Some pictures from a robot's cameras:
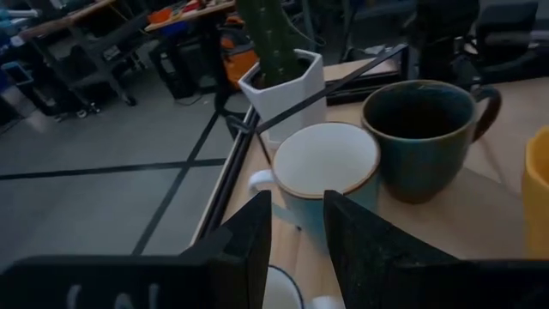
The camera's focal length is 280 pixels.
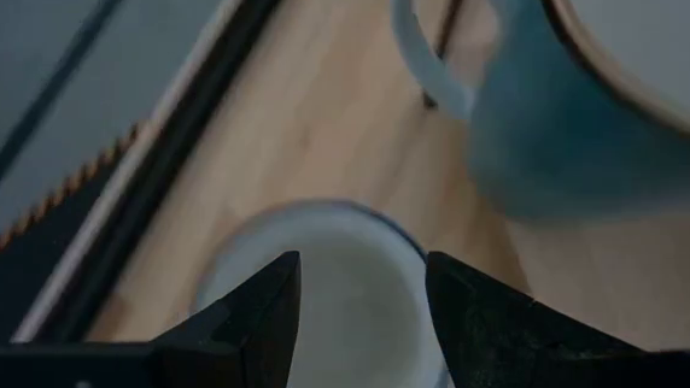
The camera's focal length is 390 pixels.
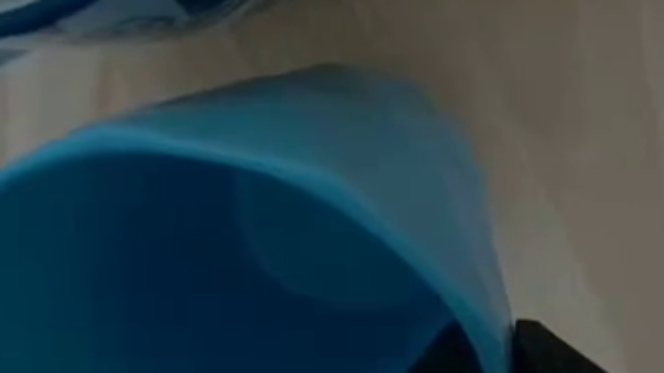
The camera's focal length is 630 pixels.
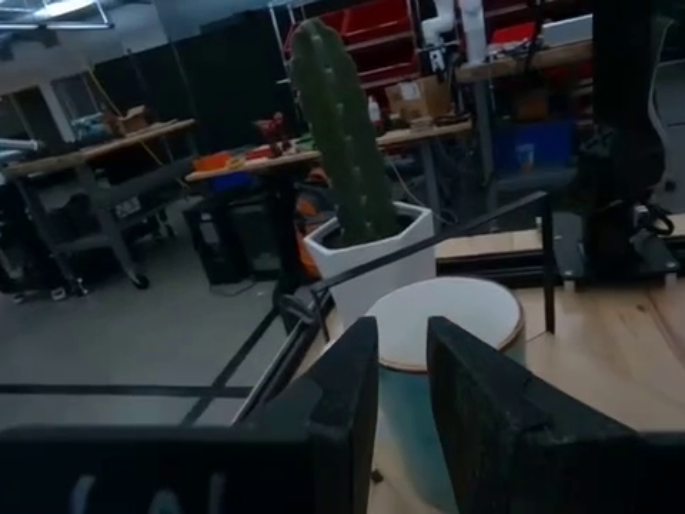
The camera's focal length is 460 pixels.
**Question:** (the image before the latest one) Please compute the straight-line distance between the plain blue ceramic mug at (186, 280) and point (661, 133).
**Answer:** approximately 0.4 feet

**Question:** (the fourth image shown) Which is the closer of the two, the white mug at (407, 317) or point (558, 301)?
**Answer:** the white mug at (407, 317)

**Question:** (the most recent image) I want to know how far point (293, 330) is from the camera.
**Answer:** approximately 1.9 feet

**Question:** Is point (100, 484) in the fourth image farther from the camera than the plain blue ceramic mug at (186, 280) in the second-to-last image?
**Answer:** no

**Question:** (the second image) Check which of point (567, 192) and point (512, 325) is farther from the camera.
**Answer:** point (567, 192)

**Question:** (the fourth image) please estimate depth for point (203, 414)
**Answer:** approximately 6.1 feet

